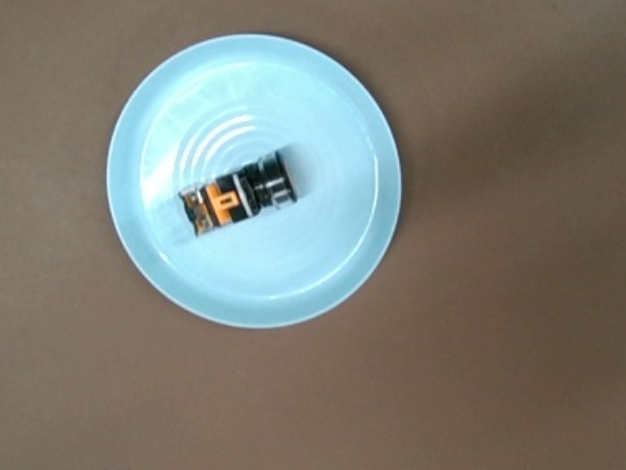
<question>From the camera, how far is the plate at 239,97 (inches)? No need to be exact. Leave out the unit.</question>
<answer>16</answer>
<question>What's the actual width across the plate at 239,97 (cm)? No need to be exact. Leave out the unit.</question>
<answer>18</answer>
